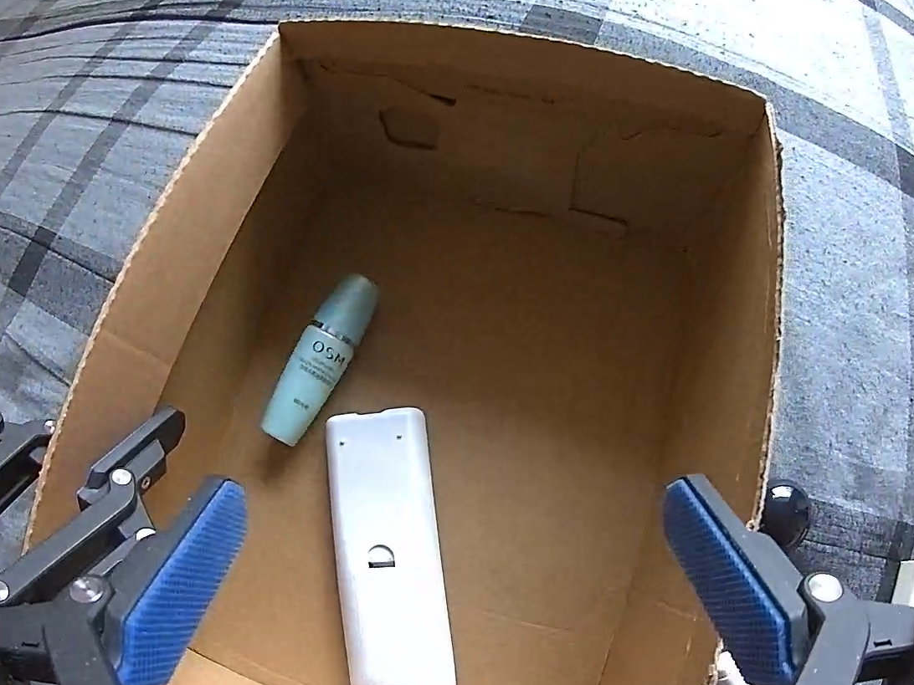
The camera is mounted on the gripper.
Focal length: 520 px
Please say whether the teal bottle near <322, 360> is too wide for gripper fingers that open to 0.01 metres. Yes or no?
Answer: yes
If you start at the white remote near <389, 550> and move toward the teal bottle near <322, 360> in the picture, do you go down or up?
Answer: up
